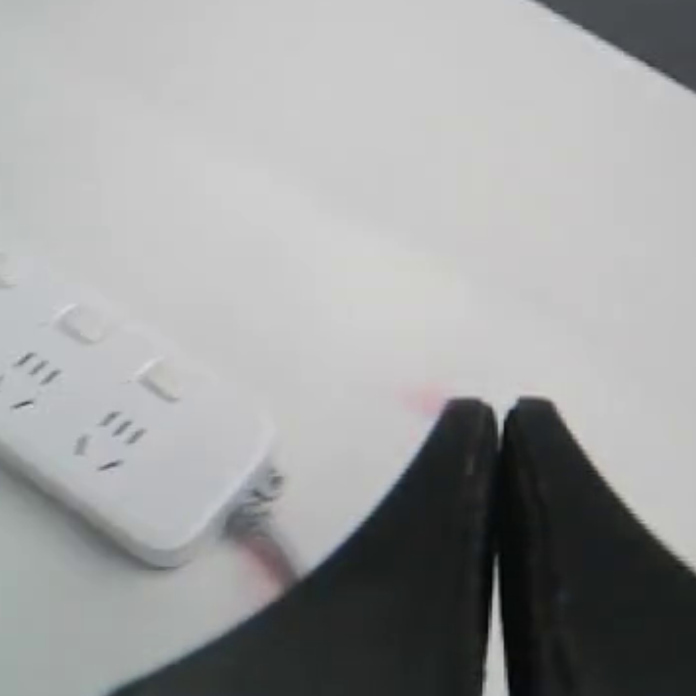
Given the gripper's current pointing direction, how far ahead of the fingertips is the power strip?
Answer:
Something like 0.239 meters.
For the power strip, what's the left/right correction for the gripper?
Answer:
Roughly 0.173 meters left for the power strip.
